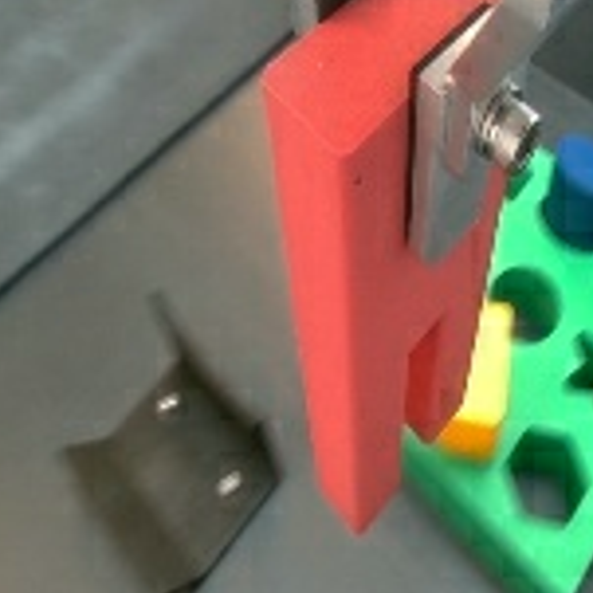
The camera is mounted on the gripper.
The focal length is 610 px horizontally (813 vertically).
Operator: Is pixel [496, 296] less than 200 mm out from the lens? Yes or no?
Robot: no
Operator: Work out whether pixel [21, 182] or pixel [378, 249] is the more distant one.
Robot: pixel [21, 182]
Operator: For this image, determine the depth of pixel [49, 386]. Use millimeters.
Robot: around 533 mm
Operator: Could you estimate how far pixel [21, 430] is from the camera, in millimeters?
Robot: around 518 mm
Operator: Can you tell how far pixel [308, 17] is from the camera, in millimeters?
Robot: around 131 mm
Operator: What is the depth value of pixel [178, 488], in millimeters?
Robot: around 466 mm
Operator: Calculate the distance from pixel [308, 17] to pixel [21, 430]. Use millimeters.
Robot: around 464 mm
